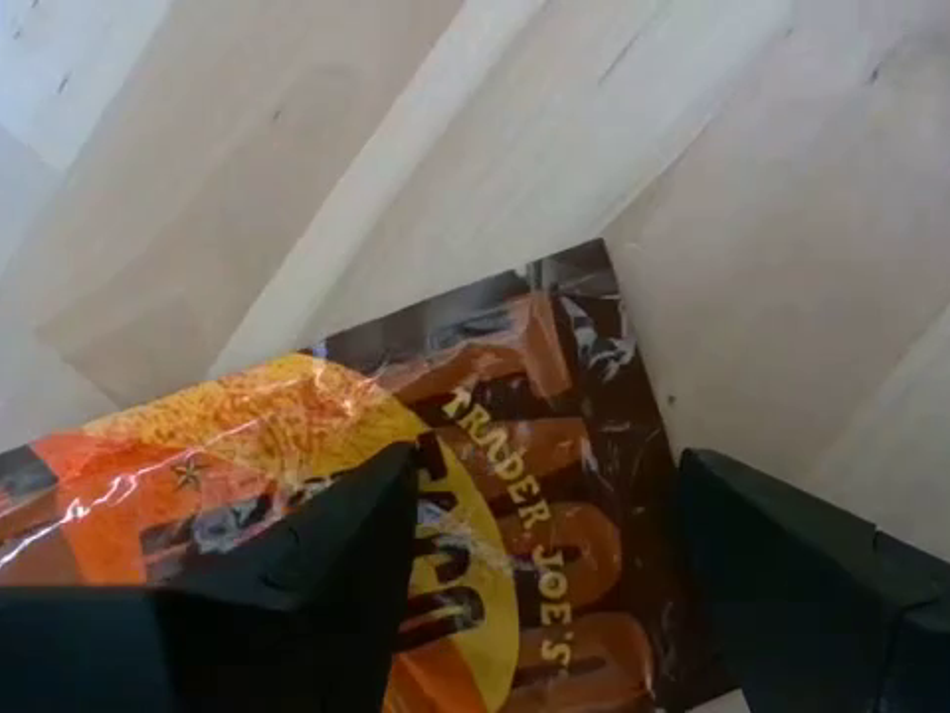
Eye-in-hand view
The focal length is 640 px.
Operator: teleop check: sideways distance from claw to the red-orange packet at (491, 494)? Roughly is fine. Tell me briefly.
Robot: Roughly 8 mm to the left.
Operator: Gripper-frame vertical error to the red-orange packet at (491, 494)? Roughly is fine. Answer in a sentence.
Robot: Jog 1 mm down.
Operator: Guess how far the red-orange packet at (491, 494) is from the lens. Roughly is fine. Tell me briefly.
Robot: Roughly 105 mm from the viewpoint.
